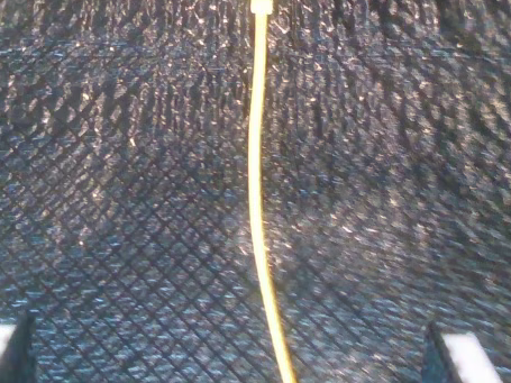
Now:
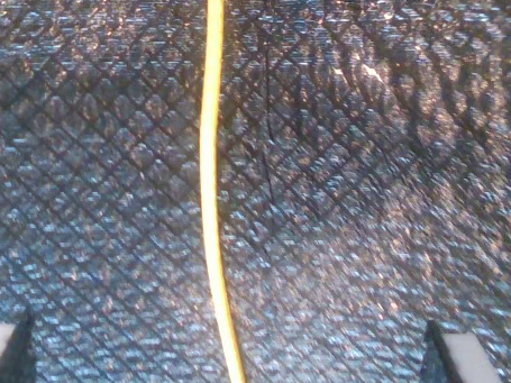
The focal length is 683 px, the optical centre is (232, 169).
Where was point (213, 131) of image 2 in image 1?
[260, 128]
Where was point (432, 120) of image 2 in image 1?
[416, 124]
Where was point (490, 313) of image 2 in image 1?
[473, 274]
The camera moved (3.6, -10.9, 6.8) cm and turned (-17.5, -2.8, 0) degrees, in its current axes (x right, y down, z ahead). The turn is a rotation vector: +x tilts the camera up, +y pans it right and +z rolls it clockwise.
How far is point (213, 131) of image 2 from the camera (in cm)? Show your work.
In image 1: (260, 128)
Lens distortion: small
Corrected for the turn = (260, 128) rotated by (17.5, 2.8, 0) degrees = (297, -93)
Disparity in y = -93 − 131 = -224 px
Pixels from centre = -93 − 169 = -262 px
Depth = (focal length × move down − pixels from centre × move ahead) / disparity = (683 × (-10.9) − (-262) × 6.8) / (-224) = (-7444.7 − (-1781.6)) / (-224) = -5663.1 / (-224) = 25.3 cm
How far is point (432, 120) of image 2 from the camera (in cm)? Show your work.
In image 1: (416, 124)
Lens distortion: small
Corrected for the turn = (416, 124) rotated by (17.5, 2.8, 0) degrees = (467, -99)
Disparity in y = -99 − 120 = -219 px
Pixels from centre = -99 − 169 = -268 px
Depth = (focal length × move down − pixels from centre × move ahead) / disparity = (683 × (-10.9) − (-268) × 6.8) / (-219) = (-7444.7 − (-1822.4)) / (-219) = -5622.3 / (-219) = 25.7 cm
